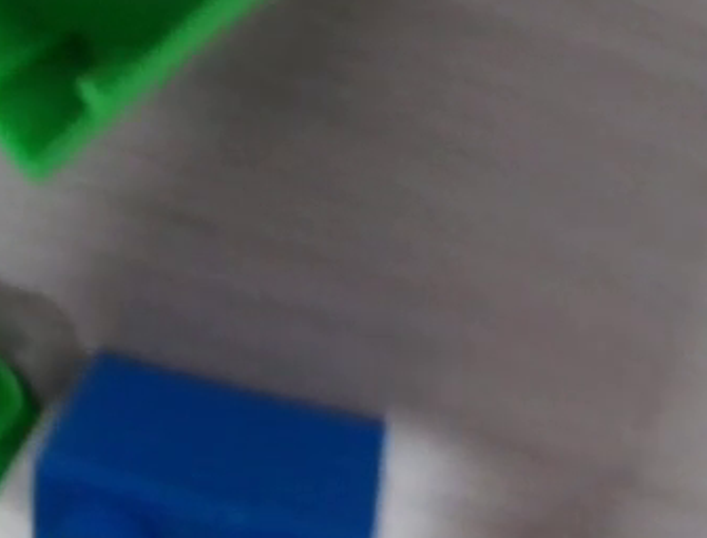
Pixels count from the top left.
The 3D distance between the spot at 568,492 and the spot at 26,410 comes to 6 centimetres.
The spot at 444,9 lies at a distance from the spot at 524,490 of about 5 centimetres.
The camera sees the spot at 524,490 at a depth of 9 centimetres.
Of the spot at 568,492 and the spot at 444,9, nearest the camera position is the spot at 444,9.
In this image, the depth of the spot at 72,321 is roughly 9 centimetres.
The spot at 581,427 is at a depth of 9 centimetres.
The spot at 26,410 appears at a camera distance of 9 centimetres.
